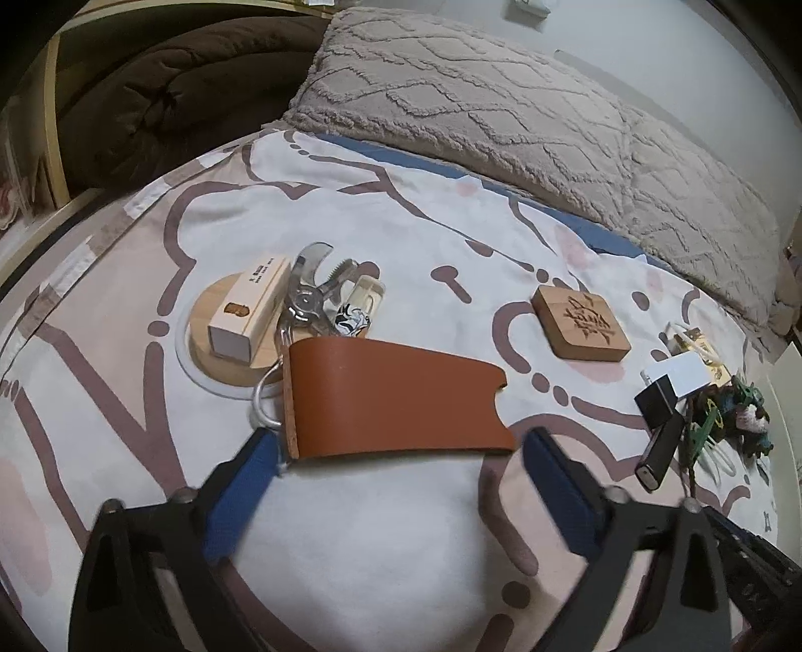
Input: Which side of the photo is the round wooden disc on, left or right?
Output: left
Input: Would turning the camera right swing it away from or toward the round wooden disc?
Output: away from
